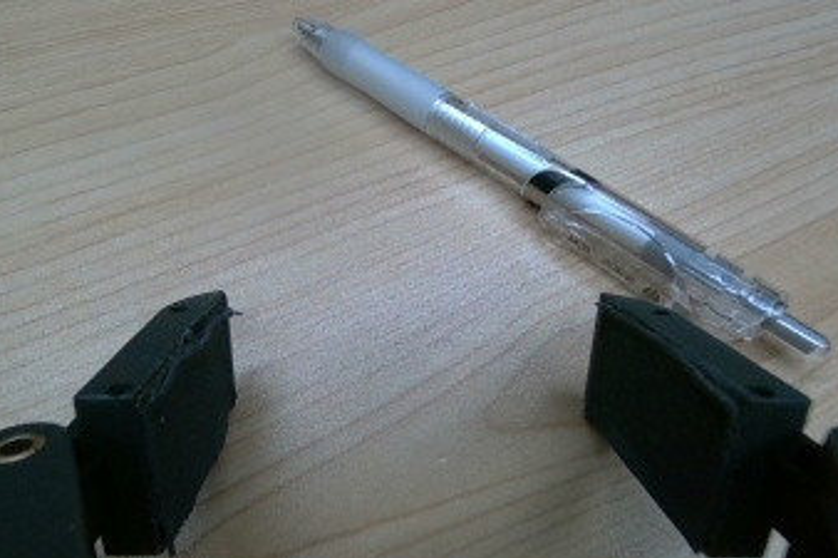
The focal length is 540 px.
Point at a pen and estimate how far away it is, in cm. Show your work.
Position in the image: (564, 202)
Endpoints: (300, 44), (810, 355)
Apparent size = sqrt((810 - 300)^2 + (355 - 44)^2) = 597 px
True size ≈ 14.4 cm
Depth = focal length * true size / apparent size = 540 * 14.4 / 597 = 13.0 cm
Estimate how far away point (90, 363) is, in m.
0.11
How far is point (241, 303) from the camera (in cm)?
11.6
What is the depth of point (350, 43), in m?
0.14
